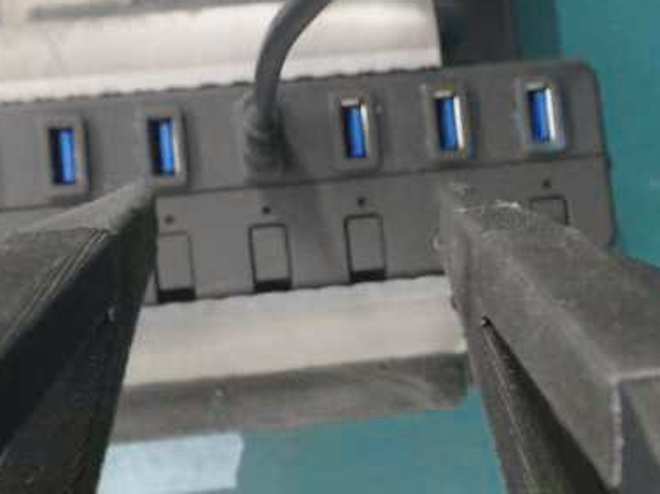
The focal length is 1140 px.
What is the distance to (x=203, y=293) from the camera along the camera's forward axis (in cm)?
23.9

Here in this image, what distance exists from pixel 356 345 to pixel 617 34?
5.06 inches

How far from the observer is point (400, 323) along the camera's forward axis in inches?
9.56

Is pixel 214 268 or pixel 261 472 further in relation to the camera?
pixel 261 472

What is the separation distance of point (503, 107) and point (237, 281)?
69 millimetres

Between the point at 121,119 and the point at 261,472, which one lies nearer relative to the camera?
the point at 121,119

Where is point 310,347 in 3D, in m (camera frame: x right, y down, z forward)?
(-0.004, 0.021, 0.241)

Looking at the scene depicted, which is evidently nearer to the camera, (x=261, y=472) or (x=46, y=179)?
(x=46, y=179)

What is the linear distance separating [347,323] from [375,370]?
12 millimetres

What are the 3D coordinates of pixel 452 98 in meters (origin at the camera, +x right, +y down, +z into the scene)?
(0.027, -0.032, 0.247)

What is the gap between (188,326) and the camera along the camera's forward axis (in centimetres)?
23.8

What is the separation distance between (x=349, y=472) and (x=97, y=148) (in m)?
0.114

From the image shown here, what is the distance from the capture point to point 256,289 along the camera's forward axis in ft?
0.794

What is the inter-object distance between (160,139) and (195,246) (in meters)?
0.024

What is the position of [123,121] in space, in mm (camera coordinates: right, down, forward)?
(-44, -26, 238)

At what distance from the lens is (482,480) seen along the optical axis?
0.994 ft

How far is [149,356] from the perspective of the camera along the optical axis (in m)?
0.236

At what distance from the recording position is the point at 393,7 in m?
0.249

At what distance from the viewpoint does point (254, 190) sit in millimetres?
241

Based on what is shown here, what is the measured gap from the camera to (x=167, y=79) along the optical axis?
0.797 feet

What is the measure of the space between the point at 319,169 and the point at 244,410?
0.178 ft
